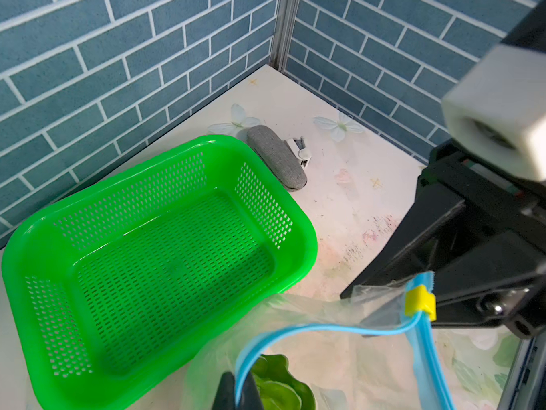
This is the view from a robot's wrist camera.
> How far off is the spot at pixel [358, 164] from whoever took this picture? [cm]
Roughly 60.1 cm from the viewpoint.
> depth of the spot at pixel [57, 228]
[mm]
335 mm.
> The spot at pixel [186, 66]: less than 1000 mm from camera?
yes
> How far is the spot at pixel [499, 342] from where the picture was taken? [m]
0.462 m or so.
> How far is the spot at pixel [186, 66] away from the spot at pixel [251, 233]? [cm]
It's about 32.5 cm.
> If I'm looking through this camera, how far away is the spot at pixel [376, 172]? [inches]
Estimated at 23.5 in.
